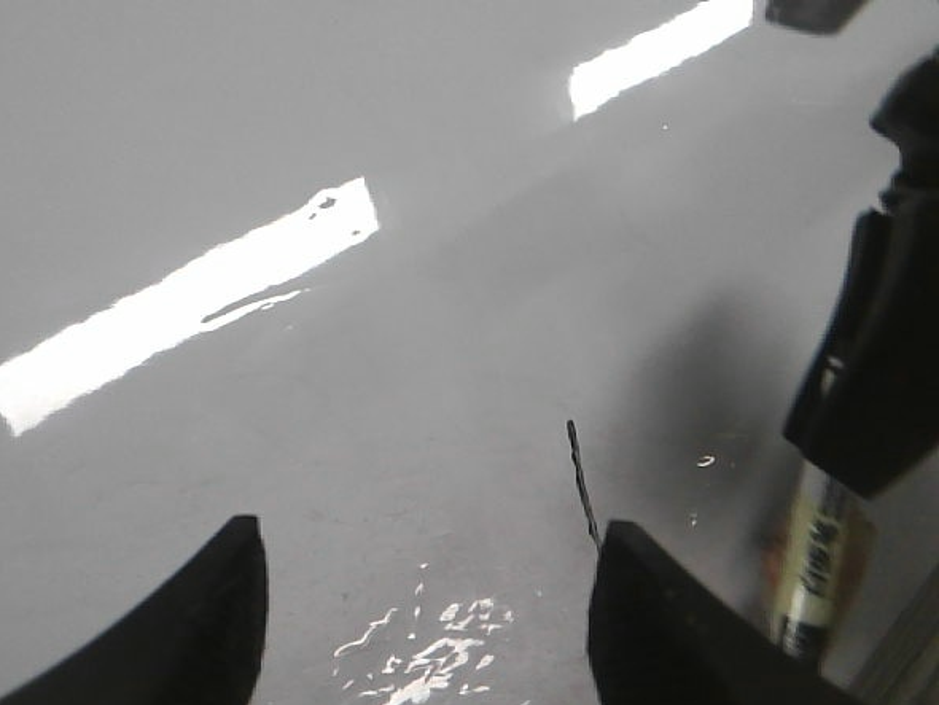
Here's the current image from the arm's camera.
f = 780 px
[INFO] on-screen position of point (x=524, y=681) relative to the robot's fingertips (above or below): below
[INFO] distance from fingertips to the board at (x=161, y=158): 20.1cm
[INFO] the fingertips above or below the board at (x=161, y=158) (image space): below
